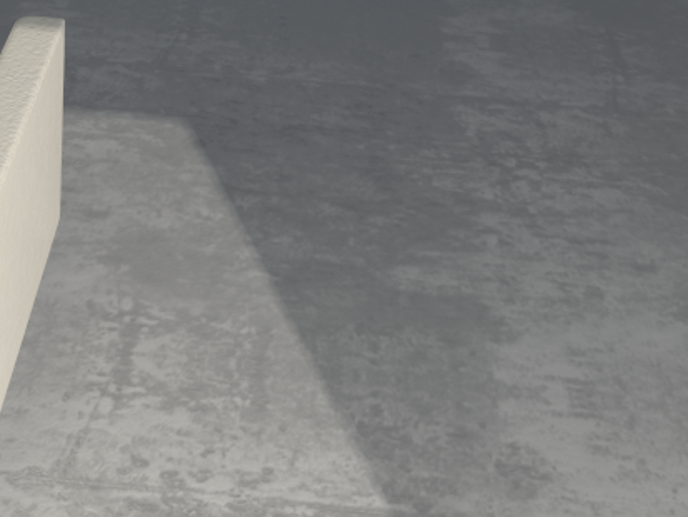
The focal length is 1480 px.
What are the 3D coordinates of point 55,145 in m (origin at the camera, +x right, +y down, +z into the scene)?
(-0.54, -0.21, 2.71)

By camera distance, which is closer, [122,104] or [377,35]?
[122,104]

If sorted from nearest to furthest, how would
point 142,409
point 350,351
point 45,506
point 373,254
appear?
point 45,506 → point 142,409 → point 350,351 → point 373,254

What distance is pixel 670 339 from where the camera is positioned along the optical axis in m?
3.07

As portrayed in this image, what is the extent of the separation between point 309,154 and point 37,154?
44.9 inches

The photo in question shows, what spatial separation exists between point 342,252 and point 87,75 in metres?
0.97

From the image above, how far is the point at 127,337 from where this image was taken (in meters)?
2.86

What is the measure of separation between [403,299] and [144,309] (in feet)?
1.77

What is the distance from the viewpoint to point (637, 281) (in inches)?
128

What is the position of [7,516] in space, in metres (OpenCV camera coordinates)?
(-0.55, 0.42, 2.43)

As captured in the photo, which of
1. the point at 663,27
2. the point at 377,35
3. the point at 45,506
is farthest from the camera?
the point at 663,27

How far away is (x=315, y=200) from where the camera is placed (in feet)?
11.0

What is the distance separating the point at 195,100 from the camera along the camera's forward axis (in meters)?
3.70

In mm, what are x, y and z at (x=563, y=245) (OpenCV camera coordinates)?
(483, -31, 3326)

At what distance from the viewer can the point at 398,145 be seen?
362 cm

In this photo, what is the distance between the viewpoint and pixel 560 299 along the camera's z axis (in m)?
3.15

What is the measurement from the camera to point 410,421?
2.76 metres

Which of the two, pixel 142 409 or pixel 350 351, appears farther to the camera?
pixel 350 351

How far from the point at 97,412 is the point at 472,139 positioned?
55.2 inches

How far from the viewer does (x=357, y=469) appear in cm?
263

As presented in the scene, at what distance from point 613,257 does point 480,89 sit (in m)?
0.80

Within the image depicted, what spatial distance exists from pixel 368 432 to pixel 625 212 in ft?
3.48
